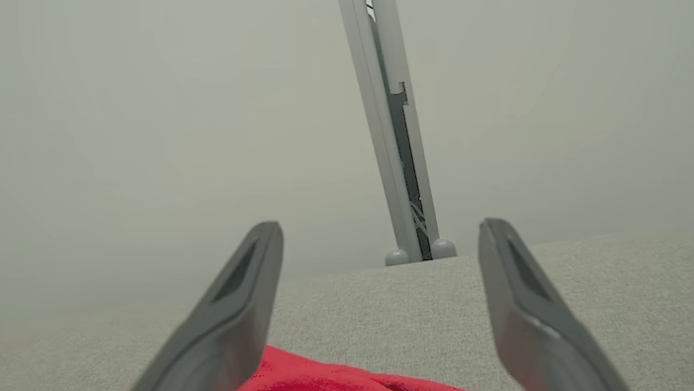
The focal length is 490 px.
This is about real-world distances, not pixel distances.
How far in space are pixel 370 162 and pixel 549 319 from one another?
0.66 metres

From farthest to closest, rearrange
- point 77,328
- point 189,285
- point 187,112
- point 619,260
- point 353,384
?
point 189,285 → point 187,112 → point 77,328 → point 619,260 → point 353,384

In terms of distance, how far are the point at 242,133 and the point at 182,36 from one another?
0.16 m

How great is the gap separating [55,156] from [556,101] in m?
0.77

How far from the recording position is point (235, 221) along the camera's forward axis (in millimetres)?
797

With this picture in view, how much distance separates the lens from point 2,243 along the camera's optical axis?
86.5 centimetres

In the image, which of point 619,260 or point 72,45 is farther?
point 72,45

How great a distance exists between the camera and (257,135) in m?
0.74

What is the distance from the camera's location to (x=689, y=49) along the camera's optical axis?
616 millimetres

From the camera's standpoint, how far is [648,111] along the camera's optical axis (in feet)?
2.15

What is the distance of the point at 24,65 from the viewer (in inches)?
29.14

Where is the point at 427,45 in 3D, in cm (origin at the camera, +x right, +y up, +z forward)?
(11.2, 20.8, 66.7)

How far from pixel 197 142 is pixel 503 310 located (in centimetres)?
72.3

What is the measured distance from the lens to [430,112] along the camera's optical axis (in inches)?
27.78

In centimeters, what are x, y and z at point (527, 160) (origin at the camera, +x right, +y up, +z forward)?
(26.7, 5.0, 71.2)

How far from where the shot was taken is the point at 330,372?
300 mm

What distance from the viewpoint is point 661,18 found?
1.990 ft

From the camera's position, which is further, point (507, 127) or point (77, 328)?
point (507, 127)

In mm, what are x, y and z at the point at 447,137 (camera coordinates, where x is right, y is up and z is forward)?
(148, 85, 716)

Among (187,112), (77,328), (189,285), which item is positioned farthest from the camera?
(189,285)

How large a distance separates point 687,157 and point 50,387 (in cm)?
79.9

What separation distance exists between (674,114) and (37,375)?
0.80 metres

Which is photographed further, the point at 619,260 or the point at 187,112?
the point at 187,112
